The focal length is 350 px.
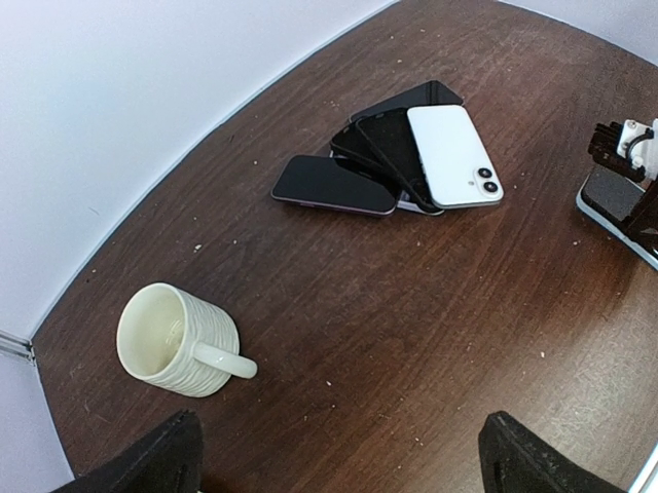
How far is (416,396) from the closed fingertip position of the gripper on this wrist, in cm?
20.7

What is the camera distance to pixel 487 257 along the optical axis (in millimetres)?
316

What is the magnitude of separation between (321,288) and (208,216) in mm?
195

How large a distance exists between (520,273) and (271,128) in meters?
0.38

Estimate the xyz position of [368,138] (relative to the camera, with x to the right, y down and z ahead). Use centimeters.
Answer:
(3.3, -12.9, 35.8)

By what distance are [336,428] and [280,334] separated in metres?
0.11

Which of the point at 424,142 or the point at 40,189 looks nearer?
the point at 424,142

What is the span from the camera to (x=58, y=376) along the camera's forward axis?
38.3cm

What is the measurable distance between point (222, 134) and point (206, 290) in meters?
0.27

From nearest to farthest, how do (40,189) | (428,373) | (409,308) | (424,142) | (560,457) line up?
(560,457) < (428,373) < (409,308) < (424,142) < (40,189)

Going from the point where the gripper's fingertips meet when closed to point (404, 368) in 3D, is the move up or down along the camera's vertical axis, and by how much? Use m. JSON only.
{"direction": "down", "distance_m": 0.045}

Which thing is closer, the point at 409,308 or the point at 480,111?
the point at 409,308

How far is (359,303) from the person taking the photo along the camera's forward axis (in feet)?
1.08

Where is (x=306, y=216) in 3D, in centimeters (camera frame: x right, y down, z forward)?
(-3.6, -4.7, 38.9)

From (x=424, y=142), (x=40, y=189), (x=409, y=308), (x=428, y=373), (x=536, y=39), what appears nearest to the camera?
(x=428, y=373)

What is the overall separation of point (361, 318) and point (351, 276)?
0.04 metres

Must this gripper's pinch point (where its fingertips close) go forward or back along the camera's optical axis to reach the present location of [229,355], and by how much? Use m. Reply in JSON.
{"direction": "forward", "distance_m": 0.176}

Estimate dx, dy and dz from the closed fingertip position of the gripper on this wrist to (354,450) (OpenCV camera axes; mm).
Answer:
(13, 114, 176)

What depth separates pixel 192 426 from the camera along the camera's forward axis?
3.53 inches

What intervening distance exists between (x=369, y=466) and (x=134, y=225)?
0.46 m

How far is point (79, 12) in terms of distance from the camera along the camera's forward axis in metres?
0.28

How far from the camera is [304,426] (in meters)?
0.29

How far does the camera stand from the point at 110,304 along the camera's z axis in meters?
0.41

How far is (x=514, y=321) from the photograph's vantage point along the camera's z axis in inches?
11.13

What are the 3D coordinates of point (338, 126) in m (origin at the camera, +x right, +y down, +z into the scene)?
(0.000, -0.176, 0.444)

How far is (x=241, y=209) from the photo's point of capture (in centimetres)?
42.1

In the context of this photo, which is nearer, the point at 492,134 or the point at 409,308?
the point at 409,308
